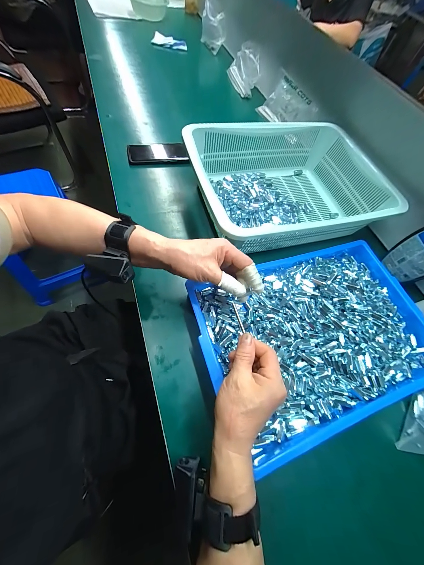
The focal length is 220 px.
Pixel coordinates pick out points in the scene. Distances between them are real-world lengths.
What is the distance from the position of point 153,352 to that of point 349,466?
0.387 meters

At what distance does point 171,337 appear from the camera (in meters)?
0.376

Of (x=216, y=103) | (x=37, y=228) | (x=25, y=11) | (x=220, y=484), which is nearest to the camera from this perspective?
(x=220, y=484)

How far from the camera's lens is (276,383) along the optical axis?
253 mm

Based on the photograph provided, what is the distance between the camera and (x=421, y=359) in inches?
16.12

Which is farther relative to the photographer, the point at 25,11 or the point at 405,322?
the point at 25,11

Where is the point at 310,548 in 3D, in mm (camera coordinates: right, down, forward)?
(129, 349, 284)

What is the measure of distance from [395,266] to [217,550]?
0.578 m

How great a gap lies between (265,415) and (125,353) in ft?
1.062

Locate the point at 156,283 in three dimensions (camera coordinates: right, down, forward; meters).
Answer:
(-0.105, 0.001, 0.413)

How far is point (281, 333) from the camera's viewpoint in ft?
1.230

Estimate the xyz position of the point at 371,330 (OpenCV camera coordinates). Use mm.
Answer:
(274, 82, 373)

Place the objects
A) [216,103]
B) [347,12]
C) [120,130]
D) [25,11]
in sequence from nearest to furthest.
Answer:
[120,130] → [216,103] → [347,12] → [25,11]

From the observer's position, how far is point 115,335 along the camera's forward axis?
0.463 metres

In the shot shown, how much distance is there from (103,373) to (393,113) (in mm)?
912

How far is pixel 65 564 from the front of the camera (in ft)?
1.154

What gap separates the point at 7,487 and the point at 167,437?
170mm

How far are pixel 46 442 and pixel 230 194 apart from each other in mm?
529

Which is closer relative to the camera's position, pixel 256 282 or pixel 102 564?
pixel 256 282

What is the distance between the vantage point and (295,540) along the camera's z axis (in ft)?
0.940

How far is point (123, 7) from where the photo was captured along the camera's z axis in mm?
977

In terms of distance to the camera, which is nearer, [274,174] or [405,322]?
[405,322]

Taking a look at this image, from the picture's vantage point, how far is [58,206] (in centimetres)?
30.5
